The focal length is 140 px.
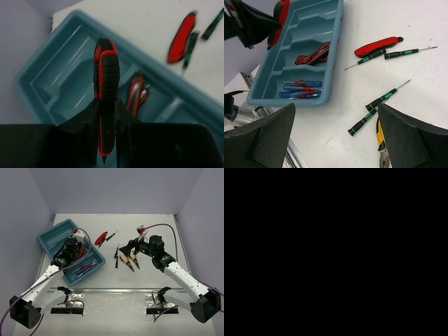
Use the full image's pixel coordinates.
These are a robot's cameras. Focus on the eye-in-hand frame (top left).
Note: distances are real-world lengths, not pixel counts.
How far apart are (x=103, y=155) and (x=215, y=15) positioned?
415 millimetres

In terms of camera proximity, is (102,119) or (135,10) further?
(135,10)

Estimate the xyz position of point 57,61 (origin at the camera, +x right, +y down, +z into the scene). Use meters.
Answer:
(-0.176, -0.077, 0.434)

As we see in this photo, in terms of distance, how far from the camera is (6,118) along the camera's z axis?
368 mm

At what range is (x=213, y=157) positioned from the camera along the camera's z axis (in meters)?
0.03

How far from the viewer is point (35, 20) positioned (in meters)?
0.53

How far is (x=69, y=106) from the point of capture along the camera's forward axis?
399 millimetres

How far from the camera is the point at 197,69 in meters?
0.32

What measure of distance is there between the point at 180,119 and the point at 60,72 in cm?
37.0

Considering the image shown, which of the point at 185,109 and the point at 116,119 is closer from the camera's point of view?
the point at 116,119

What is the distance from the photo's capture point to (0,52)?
385 mm

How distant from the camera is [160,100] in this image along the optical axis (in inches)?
12.55

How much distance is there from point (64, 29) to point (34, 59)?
0.414 feet

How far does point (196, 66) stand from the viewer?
0.33 metres

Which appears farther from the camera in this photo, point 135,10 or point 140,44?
point 135,10

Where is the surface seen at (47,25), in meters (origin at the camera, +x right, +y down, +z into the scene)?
(-0.284, -0.264, 0.592)

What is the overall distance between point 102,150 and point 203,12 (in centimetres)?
41.4

